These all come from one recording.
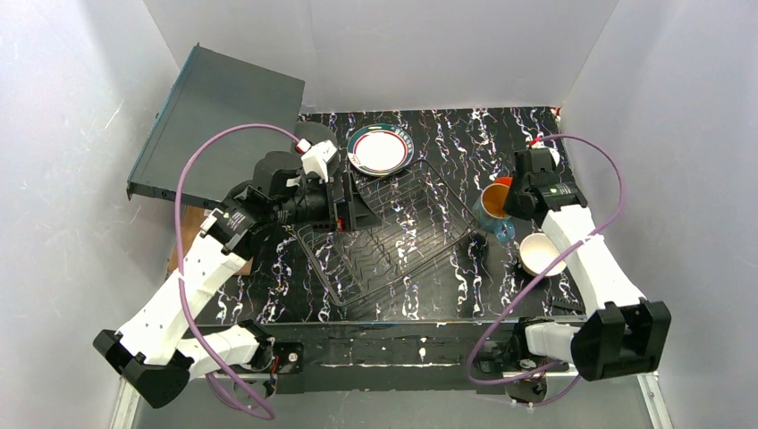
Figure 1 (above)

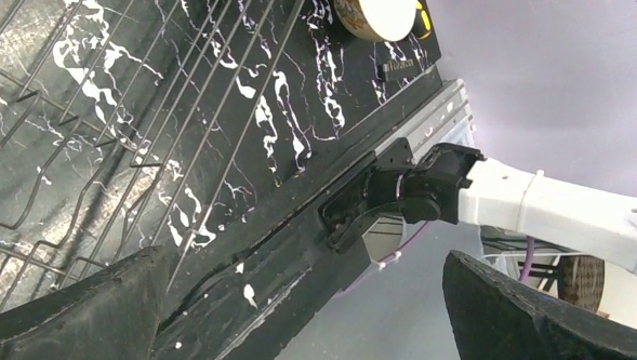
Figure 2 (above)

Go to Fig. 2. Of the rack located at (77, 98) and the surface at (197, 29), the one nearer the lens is the rack located at (77, 98).
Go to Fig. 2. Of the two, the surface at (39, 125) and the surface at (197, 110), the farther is the surface at (197, 110).
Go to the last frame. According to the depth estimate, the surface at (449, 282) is 14 cm from the camera.
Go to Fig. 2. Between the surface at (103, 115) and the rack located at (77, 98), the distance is 2 cm.
